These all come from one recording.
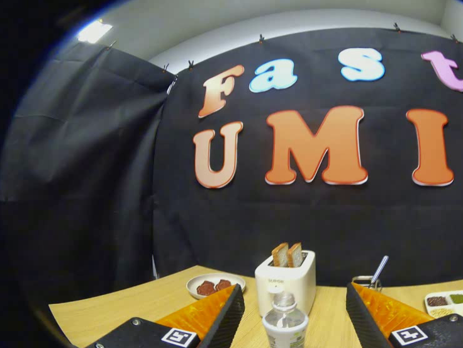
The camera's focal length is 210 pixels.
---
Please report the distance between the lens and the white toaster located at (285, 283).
~0.35 m
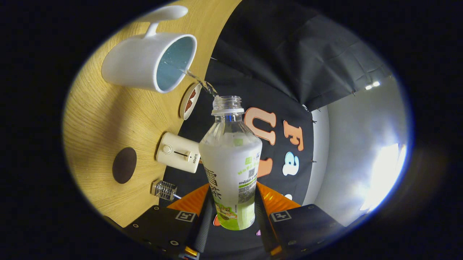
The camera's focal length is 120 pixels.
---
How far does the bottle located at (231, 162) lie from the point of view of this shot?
~0.09 m
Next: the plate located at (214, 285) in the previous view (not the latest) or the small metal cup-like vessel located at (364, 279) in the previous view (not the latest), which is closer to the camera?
the small metal cup-like vessel
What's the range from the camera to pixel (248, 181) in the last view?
~0.10 m
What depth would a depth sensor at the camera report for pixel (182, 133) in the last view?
~0.59 m
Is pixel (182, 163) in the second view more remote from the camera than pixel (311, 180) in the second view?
nope
